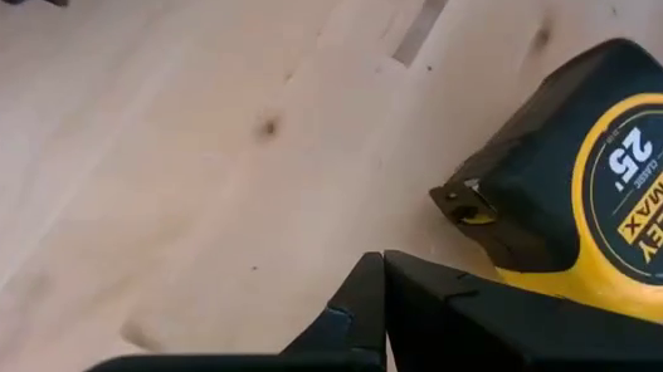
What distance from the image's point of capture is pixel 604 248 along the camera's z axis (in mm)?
115

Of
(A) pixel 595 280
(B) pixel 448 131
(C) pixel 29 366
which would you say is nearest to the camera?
(A) pixel 595 280

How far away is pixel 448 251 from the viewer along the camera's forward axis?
16.8cm

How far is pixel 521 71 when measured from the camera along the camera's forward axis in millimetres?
197

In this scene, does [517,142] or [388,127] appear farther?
[388,127]

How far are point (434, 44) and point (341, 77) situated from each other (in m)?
0.050

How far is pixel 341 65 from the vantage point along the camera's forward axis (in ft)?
0.617

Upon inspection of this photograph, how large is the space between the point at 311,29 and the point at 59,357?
16.6cm

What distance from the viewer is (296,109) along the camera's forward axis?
0.590ft

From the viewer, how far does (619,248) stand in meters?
0.116

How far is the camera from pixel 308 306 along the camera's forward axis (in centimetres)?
15.7

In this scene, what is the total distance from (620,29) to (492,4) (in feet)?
0.233

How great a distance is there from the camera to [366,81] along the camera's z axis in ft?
0.614

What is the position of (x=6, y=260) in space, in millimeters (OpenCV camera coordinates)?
(-119, 28, 152)

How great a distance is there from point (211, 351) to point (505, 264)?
11.3 cm

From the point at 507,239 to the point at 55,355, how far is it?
0.529 ft

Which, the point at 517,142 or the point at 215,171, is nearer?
the point at 517,142

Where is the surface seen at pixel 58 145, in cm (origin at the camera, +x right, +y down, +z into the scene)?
(-10.9, -1.6, 16.6)

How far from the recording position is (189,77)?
7.06 inches

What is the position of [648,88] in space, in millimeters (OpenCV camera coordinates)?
(102, -31, 127)

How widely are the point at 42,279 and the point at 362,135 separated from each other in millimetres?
136

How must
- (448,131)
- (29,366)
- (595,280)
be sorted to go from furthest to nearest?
(448,131)
(29,366)
(595,280)

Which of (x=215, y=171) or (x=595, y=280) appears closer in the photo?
(x=595, y=280)
